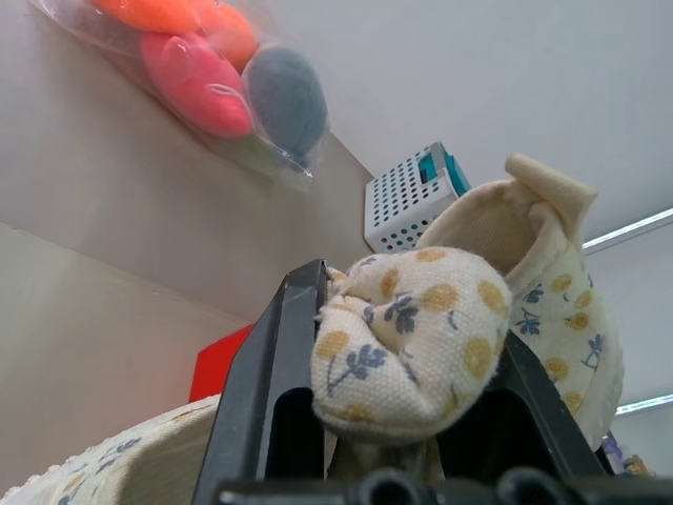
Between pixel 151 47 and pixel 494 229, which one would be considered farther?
pixel 151 47

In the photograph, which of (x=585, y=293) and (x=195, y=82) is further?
(x=195, y=82)

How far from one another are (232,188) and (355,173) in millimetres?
295

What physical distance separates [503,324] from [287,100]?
27.5cm

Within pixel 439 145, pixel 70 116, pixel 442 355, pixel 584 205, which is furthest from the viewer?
pixel 439 145

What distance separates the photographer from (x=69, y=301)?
181 mm

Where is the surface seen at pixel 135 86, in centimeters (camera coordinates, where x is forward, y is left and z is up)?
(27.4, 13.4, 11.3)

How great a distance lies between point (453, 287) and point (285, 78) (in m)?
0.28

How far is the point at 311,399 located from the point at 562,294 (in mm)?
64

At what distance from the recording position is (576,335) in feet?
0.32

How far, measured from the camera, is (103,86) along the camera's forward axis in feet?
0.82

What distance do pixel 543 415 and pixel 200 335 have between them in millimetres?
205

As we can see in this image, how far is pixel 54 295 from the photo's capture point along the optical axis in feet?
0.58

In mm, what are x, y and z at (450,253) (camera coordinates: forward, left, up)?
(69, -19, 0)

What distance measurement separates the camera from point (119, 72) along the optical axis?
0.27 m

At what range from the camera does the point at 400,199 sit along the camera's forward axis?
1.678 ft

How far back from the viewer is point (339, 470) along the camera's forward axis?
6.6 centimetres

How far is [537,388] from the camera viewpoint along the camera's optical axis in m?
0.07

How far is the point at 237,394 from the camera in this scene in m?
0.07

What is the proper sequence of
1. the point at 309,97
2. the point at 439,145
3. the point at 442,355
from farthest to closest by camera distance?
the point at 439,145 → the point at 309,97 → the point at 442,355

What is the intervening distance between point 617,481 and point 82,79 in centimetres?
29.4

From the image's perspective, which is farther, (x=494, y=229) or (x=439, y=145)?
(x=439, y=145)

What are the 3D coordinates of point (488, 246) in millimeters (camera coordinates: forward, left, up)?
(100, -37, 2)
